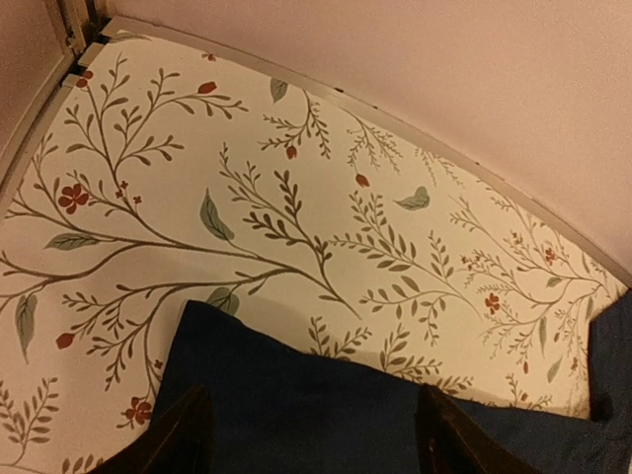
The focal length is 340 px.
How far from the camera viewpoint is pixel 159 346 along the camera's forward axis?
13.7 cm

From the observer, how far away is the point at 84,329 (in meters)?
0.126

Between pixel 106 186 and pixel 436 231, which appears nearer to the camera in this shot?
pixel 106 186

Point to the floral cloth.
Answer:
[297,197]

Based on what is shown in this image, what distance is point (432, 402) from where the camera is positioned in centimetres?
8.0

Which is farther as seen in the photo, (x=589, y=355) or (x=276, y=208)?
(x=589, y=355)

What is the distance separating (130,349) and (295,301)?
8.3 cm

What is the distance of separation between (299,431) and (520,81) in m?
0.233

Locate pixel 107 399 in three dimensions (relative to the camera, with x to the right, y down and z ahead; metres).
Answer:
(-0.095, 0.077, 0.122)

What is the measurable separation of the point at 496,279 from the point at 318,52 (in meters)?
0.195

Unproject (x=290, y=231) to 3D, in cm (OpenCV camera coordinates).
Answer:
(-1.1, -0.1, 17.0)

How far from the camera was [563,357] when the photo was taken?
22.7 cm

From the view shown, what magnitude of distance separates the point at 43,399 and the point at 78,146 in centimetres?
12.8

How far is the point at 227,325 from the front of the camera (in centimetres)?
14.3

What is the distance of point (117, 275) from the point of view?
13.7 centimetres

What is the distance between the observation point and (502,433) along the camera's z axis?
18.6 cm

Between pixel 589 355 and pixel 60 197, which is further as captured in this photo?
pixel 589 355

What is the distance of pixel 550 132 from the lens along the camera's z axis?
0.630 ft
